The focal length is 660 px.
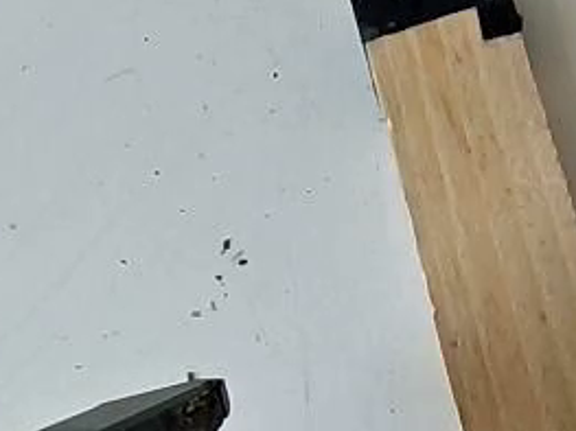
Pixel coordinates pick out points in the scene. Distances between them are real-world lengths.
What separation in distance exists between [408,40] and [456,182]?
3.0 centimetres

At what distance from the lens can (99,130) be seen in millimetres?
167

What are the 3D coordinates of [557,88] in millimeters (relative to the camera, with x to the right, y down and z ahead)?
(53, -25, 131)

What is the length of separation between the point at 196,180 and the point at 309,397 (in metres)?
0.06

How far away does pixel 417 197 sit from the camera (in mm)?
118

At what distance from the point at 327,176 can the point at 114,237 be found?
48 mm

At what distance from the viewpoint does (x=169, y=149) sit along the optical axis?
158mm

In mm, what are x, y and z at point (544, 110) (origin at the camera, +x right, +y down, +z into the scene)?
(50, -21, 129)

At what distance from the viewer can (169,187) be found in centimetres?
15.4

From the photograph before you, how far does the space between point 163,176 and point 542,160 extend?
0.08m

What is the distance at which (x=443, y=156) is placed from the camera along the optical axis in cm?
12.1

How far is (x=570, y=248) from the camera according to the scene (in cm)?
10.7

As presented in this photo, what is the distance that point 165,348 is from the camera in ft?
0.45

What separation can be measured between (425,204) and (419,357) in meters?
0.03

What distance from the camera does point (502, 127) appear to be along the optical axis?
120 millimetres

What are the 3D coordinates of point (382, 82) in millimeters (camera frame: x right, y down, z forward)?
(18, -24, 129)

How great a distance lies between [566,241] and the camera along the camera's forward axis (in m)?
0.11
